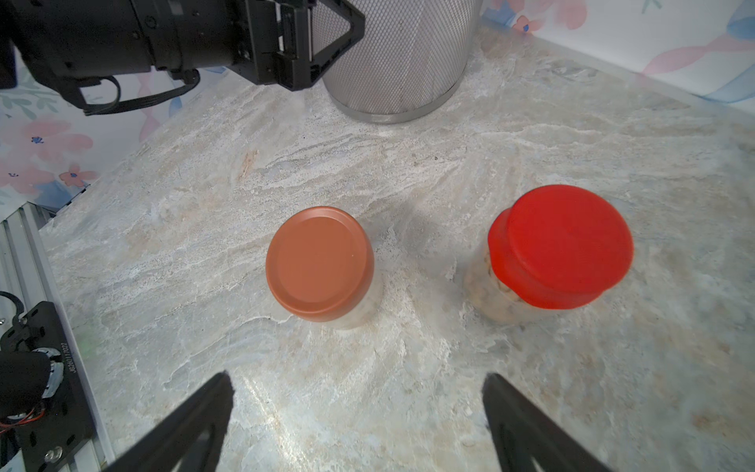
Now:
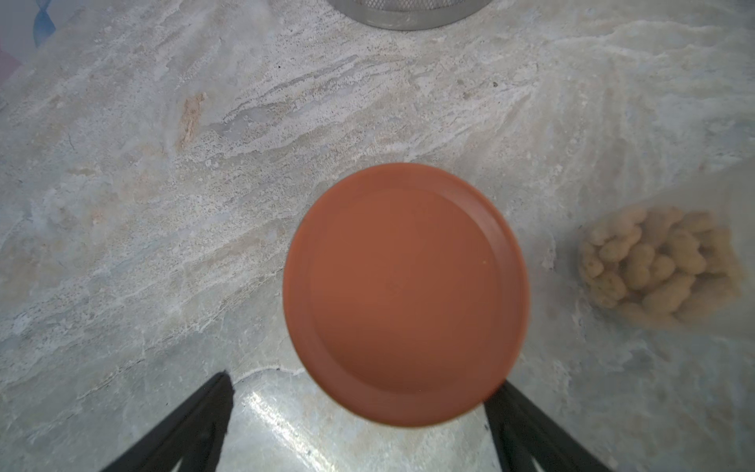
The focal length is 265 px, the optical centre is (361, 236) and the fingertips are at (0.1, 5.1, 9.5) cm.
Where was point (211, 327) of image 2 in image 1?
[236, 288]
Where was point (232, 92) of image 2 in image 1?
[274, 151]
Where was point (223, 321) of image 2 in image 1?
[243, 285]
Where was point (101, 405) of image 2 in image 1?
[167, 325]
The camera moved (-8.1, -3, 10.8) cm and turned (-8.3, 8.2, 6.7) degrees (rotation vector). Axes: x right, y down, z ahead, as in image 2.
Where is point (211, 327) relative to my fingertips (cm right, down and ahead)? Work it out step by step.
Same point in image 1: (236, 288)
Lens distortion: small
Without the rotation = (236, 288) rotated by (8.3, -8.2, -6.7) degrees = (195, 269)
Disparity in y = 269 - 327 = -58 px
Pixels from centre = 269 - 236 = 33 px
Depth = (focal length * move down - pixels from centre * move ahead) / disparity = (265 * (-3) - 33 * 10.8) / (-58) = (-795 - 356.4) / (-58) = -1151.4 / (-58) = 19.9 cm
Right of the camera: about -11.3 cm
Down from the camera: about 6.4 cm
From the fingertips = (right, down, depth) - fingertips = (-11.3, 6.4, 19.9) - (0.1, 5.1, 9.5) = (-11.4, 1.3, 10.4) cm
Between the fingers? no
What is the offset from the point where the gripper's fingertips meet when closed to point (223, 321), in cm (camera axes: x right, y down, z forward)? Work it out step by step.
Same point in image 1: (243, 285)
Lens distortion: small
Without the rotation = (243, 285) rotated by (8.3, -8.2, -6.7) degrees = (202, 265)
Disparity in y = 265 - 321 = -56 px
Pixels from centre = 265 - 236 = 29 px
Depth = (focal length * move down - pixels from centre * move ahead) / disparity = (265 * (-3) - 29 * 10.8) / (-56) = (-795 - 313.2) / (-56) = -1108.2 / (-56) = 19.8 cm
Right of the camera: about -10.3 cm
Down from the camera: about 5.9 cm
From the fingertips = (right, down, depth) - fingertips = (-10.3, 5.9, 19.8) - (0.1, 5.1, 9.5) = (-10.4, 0.8, 10.3) cm
Between the fingers? no
